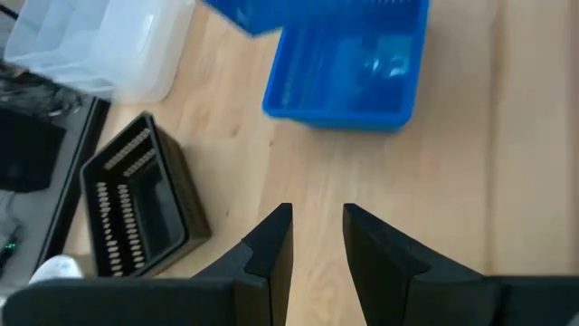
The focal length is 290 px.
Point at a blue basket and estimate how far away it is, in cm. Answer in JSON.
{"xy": [342, 84], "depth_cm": 28.5}
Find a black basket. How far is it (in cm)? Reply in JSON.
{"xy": [149, 226], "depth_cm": 33.8}
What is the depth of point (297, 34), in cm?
26.2
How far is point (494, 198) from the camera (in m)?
0.210
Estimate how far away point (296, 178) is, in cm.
28.1
